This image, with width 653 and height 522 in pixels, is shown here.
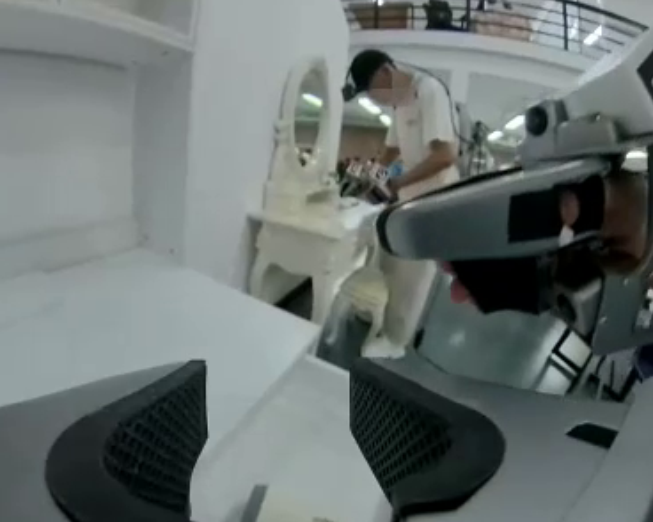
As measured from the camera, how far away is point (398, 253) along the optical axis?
0.133 m

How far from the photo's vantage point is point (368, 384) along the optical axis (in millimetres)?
84

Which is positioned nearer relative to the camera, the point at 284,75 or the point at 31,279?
the point at 31,279

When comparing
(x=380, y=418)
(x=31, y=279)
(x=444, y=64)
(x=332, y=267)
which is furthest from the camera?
(x=444, y=64)

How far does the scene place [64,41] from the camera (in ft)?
0.845

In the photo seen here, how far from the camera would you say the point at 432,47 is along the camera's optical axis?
9.468 feet

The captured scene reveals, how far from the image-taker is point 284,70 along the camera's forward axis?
1.167 meters

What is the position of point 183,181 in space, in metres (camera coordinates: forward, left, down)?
(0.539, 0.324, -0.180)

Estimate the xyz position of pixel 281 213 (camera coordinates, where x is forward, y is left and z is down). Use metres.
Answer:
(1.259, 0.214, -0.226)

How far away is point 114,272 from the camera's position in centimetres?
51.8

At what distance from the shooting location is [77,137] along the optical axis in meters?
0.427

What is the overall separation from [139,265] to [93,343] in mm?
302

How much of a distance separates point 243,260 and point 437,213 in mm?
1251

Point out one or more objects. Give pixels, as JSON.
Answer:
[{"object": "hair dryer", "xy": [291, 519]}]

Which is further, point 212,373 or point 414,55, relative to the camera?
point 414,55

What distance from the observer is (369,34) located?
302.4cm

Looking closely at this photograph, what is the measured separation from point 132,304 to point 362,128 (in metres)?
3.831

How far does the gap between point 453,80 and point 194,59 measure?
3.776 m
